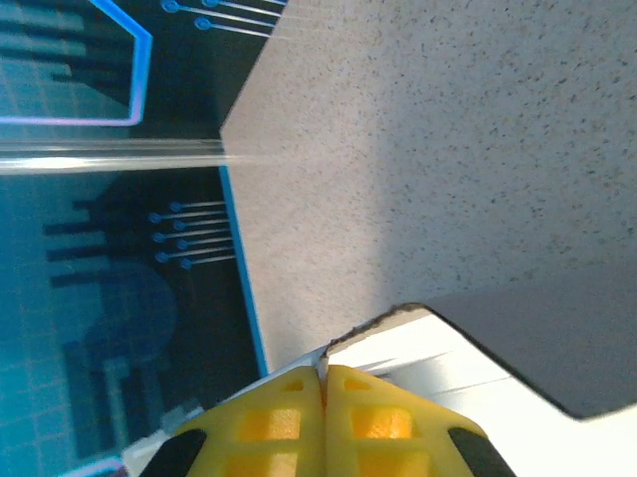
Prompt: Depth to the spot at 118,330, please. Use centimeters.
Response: 64.2 centimeters

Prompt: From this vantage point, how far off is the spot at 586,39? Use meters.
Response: 0.193 meters

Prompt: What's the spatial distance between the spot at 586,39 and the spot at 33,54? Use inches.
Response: 21.4 inches

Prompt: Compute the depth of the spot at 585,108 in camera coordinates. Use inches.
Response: 7.8 inches

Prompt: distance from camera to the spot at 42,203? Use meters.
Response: 0.629 meters

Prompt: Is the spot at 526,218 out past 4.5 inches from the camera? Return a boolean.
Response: true

